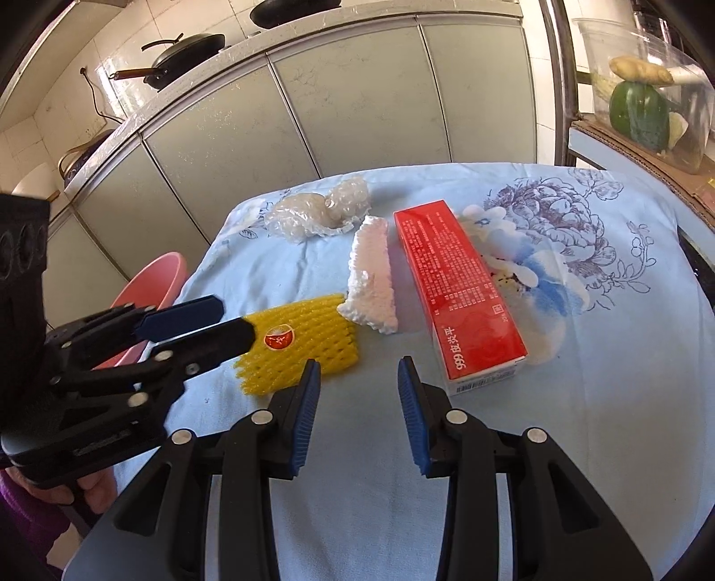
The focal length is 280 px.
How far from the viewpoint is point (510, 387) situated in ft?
0.40

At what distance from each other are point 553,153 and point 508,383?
0.96 m

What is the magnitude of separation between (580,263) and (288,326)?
0.677 feet

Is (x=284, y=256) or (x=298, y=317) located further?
(x=284, y=256)

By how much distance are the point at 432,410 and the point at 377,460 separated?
0.06 metres

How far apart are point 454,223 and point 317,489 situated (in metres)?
0.18

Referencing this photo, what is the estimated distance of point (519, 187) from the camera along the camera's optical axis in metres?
0.20

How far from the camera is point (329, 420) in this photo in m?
0.14

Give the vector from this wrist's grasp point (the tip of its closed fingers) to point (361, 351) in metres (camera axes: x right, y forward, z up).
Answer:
(0.001, 0.033, 0.002)

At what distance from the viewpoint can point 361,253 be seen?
0.18m

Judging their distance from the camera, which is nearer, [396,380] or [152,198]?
[396,380]

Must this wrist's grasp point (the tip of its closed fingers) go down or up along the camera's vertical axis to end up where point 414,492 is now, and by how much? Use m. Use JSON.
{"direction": "down", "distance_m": 0.055}

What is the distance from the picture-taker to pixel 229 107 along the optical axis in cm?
50.9

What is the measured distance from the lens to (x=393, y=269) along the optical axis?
0.650 feet

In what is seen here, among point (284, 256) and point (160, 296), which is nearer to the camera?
point (284, 256)

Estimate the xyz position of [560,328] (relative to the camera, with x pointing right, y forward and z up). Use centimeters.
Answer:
(11.8, 12.9, -2.0)

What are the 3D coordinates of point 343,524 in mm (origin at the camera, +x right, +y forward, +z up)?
(-7, 98, -110)

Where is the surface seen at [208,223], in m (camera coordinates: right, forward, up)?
(-0.446, 0.713, 0.211)

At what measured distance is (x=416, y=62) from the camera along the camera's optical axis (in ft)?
1.69

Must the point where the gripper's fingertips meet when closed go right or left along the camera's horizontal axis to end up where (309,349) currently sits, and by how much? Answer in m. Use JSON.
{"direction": "left", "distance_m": 0.029}

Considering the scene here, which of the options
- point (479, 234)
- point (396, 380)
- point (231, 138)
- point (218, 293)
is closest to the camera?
point (396, 380)

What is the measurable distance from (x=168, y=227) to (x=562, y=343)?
3.020 ft

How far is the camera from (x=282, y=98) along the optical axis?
1.746 ft

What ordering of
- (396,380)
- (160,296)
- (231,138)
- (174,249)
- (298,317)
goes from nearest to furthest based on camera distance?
(396,380), (298,317), (160,296), (231,138), (174,249)

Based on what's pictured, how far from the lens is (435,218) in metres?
0.18

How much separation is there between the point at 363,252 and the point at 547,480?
0.16 meters

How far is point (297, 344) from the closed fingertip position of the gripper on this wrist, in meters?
0.04
